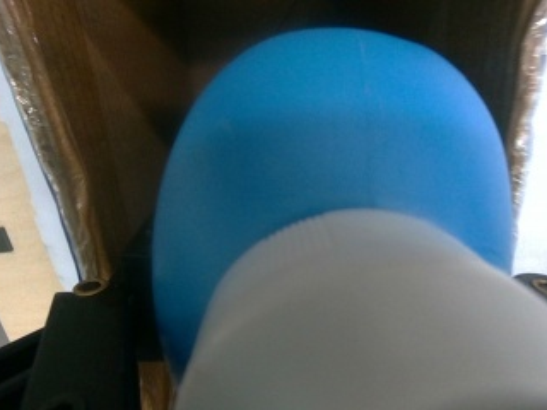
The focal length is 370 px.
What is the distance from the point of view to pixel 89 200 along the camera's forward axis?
8.0 cm

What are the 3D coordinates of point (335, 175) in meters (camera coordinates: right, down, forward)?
(0.013, -0.006, 0.078)

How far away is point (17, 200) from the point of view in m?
0.270

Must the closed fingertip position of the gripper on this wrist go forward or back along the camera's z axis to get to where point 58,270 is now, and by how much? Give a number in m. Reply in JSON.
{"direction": "forward", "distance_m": 0.174}

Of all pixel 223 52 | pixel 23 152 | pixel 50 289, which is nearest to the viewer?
pixel 223 52

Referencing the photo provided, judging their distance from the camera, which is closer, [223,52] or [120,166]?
[120,166]

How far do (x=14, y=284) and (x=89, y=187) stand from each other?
28.6cm

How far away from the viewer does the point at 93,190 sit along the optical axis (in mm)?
83

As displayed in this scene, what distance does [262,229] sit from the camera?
79 mm

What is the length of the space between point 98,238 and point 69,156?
0.062ft

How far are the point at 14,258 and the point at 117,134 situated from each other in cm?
25.9

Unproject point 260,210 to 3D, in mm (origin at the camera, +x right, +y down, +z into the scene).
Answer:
(-3, 1, 79)

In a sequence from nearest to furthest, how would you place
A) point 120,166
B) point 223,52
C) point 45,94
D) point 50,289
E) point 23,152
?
point 45,94 < point 120,166 < point 223,52 < point 23,152 < point 50,289

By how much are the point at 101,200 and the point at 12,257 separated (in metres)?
0.270

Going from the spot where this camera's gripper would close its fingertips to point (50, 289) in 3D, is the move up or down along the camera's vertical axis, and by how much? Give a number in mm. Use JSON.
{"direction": "down", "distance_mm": 63}

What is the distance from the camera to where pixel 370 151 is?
7.8 centimetres

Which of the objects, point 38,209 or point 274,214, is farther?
point 38,209

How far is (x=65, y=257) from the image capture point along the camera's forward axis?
27.9 centimetres

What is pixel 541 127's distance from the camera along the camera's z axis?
239 mm

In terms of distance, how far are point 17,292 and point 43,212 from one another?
0.090m

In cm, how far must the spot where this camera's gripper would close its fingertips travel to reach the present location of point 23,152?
22.8

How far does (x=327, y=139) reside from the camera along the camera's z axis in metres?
0.078

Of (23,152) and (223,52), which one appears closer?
(223,52)

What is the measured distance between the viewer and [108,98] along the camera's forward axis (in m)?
0.099

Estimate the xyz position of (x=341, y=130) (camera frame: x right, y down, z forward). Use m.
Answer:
(0.014, -0.015, 0.078)

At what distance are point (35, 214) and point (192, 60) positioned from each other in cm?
17.1

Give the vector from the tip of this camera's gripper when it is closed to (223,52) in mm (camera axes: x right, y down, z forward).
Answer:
(-34, -97, 101)
